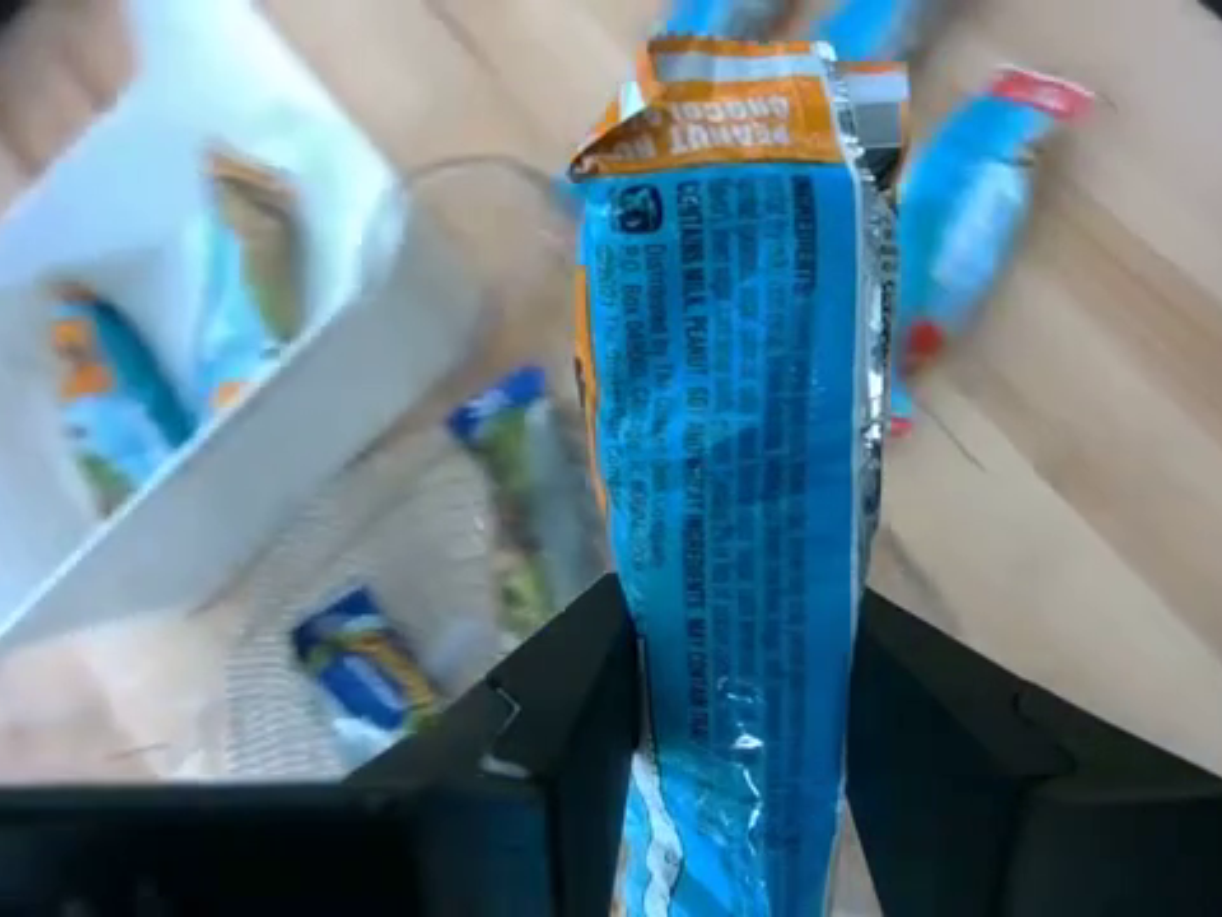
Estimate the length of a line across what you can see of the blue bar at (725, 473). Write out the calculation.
True size ≈ 2.8 cm
Edge pixels: (605, 482), (880, 463)
Size in the image = sqrt((880 - 605)^2 + (482 - 463)^2) = 276 px
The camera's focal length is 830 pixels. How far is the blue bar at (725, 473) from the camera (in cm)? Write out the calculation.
Depth = focal length * true size / size in the image = 830 * 2.8 / 276 = 8.4 cm
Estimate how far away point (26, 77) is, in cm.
36.2
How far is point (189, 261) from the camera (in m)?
0.318
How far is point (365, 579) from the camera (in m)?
0.288
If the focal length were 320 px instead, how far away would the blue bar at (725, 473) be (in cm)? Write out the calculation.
Depth = focal length * true size / size in the image = 320 * 2.8 / 276 = 3.2 cm
